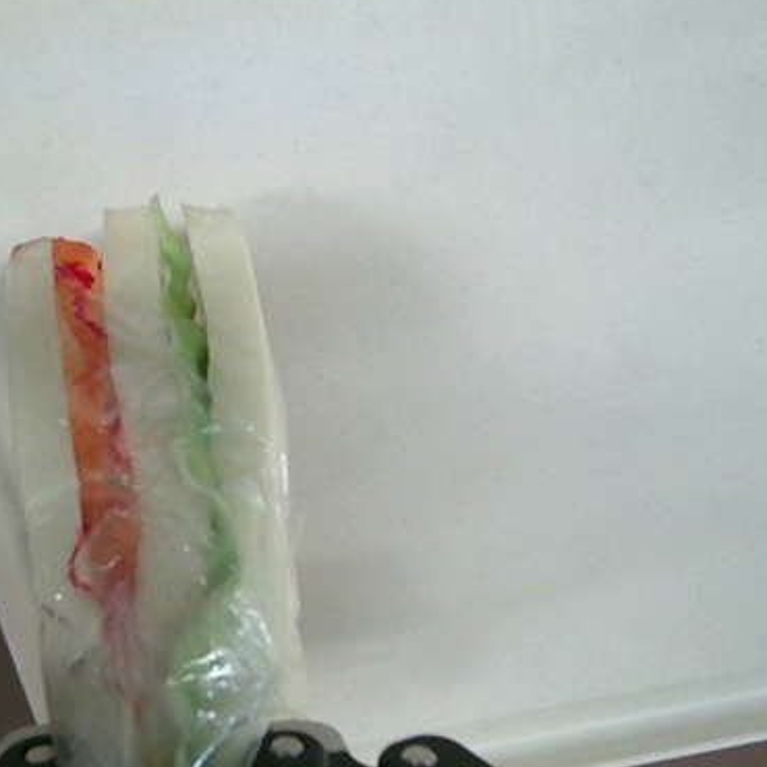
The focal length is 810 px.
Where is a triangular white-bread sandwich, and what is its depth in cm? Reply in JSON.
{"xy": [150, 428], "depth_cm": 14.2}
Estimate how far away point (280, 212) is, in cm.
21.5
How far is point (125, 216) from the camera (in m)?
0.18
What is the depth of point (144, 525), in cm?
13.2
